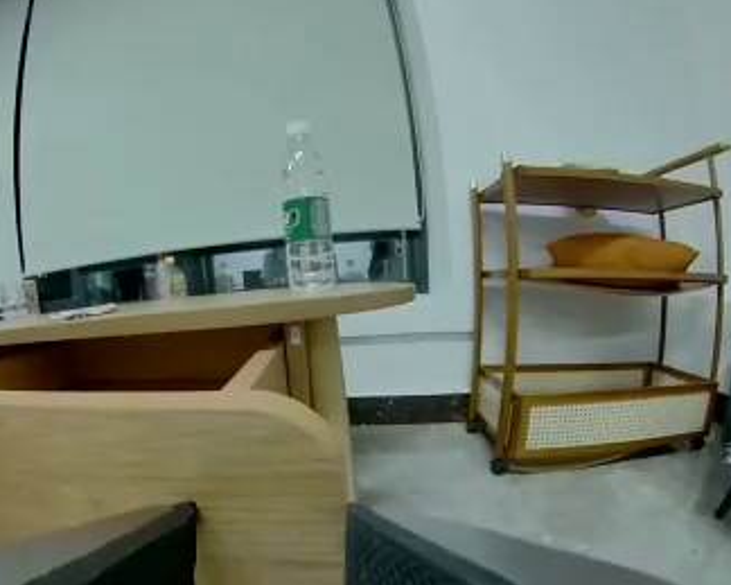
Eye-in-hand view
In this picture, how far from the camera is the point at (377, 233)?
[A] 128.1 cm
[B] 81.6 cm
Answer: A
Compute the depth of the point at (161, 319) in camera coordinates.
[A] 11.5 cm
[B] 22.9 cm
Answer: B
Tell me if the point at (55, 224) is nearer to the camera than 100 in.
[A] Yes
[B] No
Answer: A
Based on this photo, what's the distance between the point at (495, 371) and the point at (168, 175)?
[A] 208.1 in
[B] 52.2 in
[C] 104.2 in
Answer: B
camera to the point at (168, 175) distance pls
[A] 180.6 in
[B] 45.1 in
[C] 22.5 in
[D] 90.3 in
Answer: B
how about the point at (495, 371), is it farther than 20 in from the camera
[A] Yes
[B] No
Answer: A
